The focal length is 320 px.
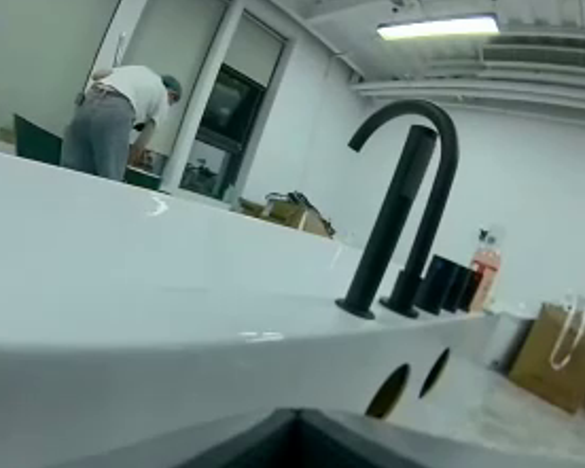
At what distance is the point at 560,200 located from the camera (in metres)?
2.478

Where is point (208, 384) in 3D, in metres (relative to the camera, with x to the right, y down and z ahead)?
(-0.044, 0.079, 0.155)

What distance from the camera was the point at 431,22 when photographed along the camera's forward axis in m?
2.271

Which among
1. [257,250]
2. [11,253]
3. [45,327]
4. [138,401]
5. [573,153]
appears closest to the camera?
[45,327]

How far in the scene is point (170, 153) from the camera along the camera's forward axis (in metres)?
3.024

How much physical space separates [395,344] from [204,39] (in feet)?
11.306

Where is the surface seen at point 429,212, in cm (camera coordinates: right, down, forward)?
(16.8, -2.7, 37.6)

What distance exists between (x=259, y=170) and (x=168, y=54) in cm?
152.7

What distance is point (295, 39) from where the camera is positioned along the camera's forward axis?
10.948 feet

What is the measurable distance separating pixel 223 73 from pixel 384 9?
68.38 inches

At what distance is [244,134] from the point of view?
3540 millimetres

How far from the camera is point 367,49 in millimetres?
3520

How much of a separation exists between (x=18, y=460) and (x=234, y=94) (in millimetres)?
3641

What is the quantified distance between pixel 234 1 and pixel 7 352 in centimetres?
369.4

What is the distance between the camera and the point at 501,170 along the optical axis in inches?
114.18

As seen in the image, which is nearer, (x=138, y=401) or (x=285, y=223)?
(x=138, y=401)

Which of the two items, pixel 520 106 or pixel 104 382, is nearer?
pixel 104 382

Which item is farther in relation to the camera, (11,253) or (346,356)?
(11,253)

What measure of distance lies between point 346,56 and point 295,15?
2.775ft

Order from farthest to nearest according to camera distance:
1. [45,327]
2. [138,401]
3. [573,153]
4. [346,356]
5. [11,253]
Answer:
[573,153], [11,253], [346,356], [138,401], [45,327]

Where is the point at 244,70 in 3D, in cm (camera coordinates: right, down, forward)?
(-51.0, -178.3, 325.8)

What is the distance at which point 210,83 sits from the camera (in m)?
2.943

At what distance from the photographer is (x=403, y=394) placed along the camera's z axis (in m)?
0.397
